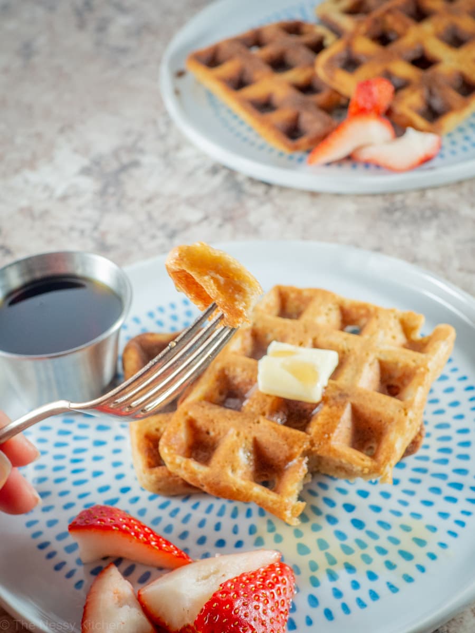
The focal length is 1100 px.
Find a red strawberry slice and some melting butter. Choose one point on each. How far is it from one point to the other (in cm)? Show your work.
Red strawberry slice: at (122, 538), depth ≈ 35.5 cm
Melting butter: at (295, 371), depth ≈ 38.9 cm
Offset in the image plane ≈ 7.8 cm
Depth offset = 38.9 − 35.5 = 3.4 cm
Distance = √(offset in the image plane² + depth offset²) = √(7.8² + 3.4²) = 8.5 cm
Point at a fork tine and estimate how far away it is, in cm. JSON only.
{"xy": [178, 370], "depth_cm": 36.0}
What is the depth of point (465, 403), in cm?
40.5
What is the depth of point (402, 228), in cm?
51.4
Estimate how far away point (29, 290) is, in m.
0.433
